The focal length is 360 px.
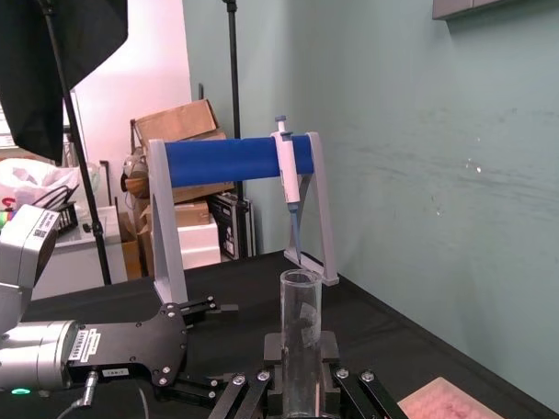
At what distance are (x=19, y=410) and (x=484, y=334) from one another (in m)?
0.819

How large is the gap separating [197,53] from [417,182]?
6.135ft

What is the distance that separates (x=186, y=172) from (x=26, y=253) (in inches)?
13.33

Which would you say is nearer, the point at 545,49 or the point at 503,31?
the point at 545,49

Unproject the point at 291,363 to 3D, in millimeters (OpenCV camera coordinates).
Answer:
(5, 65, 151)

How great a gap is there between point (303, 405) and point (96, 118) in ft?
8.552

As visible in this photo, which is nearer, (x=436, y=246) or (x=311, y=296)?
(x=311, y=296)

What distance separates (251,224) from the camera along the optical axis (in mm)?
1776

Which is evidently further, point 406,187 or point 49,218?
point 406,187

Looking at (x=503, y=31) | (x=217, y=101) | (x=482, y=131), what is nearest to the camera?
(x=503, y=31)

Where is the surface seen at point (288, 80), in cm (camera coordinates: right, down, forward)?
(3.2, -47.0, 132.5)

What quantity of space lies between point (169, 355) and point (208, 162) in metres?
0.323

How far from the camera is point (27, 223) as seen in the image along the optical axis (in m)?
0.228

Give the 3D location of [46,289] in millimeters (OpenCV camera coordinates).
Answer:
(-719, 249, 1101)

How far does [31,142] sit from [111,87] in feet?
5.123

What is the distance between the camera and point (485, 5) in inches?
25.03

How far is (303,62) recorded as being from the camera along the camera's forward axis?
122.3cm

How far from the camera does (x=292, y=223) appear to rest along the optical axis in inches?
25.23

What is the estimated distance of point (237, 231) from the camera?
167.2cm

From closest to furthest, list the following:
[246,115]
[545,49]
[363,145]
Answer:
[545,49], [363,145], [246,115]

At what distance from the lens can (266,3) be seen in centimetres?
138.8

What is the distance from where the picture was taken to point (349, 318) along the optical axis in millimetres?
564

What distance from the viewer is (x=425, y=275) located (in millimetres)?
887
